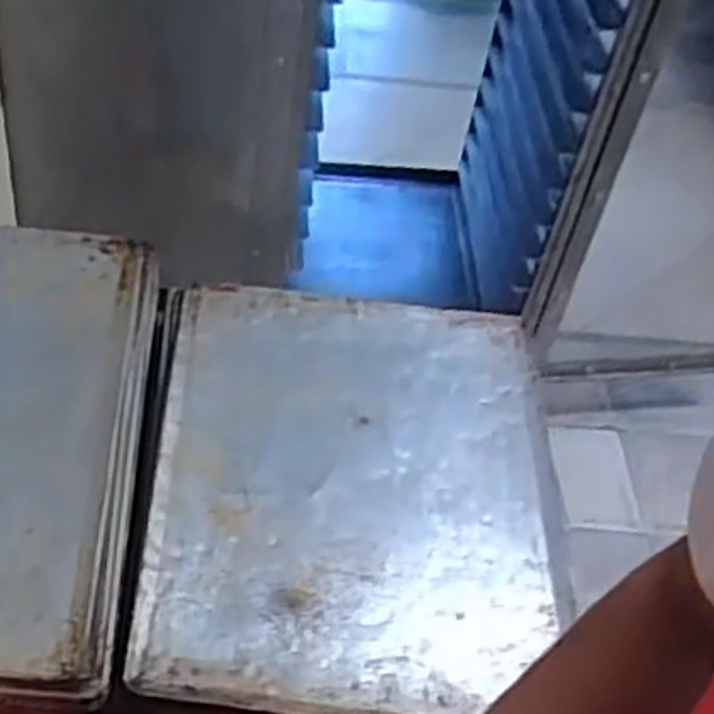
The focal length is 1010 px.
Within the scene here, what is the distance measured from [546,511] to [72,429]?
15.37 inches

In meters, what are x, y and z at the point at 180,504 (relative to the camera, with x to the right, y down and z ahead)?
(-0.136, 0.114, 0.762)

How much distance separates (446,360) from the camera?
94.1 cm

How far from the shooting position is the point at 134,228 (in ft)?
6.576

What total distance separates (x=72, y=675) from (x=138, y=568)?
0.376 feet

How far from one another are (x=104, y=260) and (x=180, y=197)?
3.788 ft

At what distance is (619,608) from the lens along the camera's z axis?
50.6 cm

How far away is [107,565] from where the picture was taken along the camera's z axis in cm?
66.6

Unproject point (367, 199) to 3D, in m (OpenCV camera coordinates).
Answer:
(0.015, -0.342, 2.426)

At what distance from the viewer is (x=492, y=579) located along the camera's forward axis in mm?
775

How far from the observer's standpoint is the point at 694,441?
2.191m

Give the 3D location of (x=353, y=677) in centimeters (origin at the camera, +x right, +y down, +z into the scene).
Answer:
(-0.1, 22.3, 68.0)

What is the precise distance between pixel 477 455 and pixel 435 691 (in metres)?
0.240

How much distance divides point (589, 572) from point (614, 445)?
1.148 ft

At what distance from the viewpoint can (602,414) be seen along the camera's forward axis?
2.237 metres

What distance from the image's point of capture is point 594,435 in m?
2.190

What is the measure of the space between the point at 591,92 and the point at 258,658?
52.20 inches

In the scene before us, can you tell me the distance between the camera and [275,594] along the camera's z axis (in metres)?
0.719
